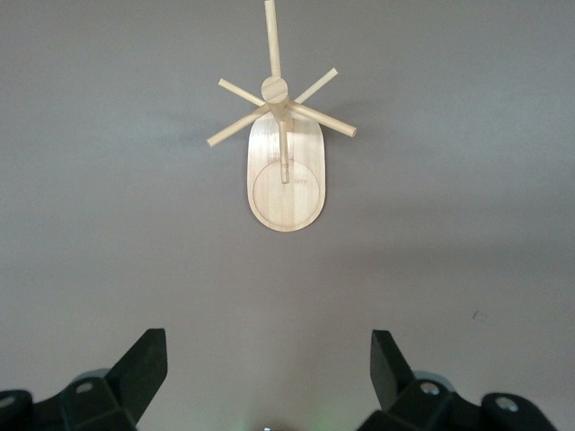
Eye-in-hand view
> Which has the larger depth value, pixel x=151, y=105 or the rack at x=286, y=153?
pixel x=151, y=105
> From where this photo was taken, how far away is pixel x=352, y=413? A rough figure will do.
69cm
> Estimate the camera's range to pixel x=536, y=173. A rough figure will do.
61cm
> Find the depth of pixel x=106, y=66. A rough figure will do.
60cm
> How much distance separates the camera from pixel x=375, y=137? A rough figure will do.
61cm
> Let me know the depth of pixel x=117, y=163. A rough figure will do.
63cm
